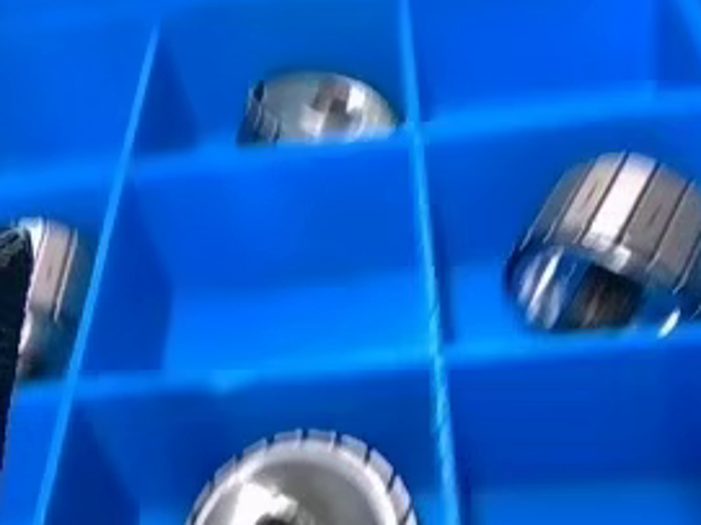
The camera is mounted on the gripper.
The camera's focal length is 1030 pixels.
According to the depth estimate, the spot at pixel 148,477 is 15.6 centimeters from the camera.
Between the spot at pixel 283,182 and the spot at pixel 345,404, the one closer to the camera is the spot at pixel 345,404.
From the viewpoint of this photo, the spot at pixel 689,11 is 17.8 centimeters away.
